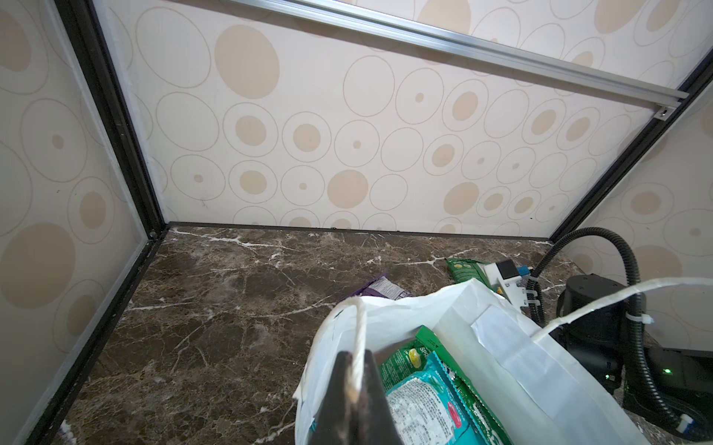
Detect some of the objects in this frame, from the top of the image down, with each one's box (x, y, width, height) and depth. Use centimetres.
1. green snack packet: [446, 258, 46, 31]; 59.4 cm
2. purple snack packet: [349, 274, 64, 26]; 50.4 cm
3. green snack packet: [416, 326, 96, 119]; 22.0 cm
4. green snack packet: [379, 340, 52, 51]; 26.0 cm
5. teal snack packet: [386, 353, 100, 92]; 20.1 cm

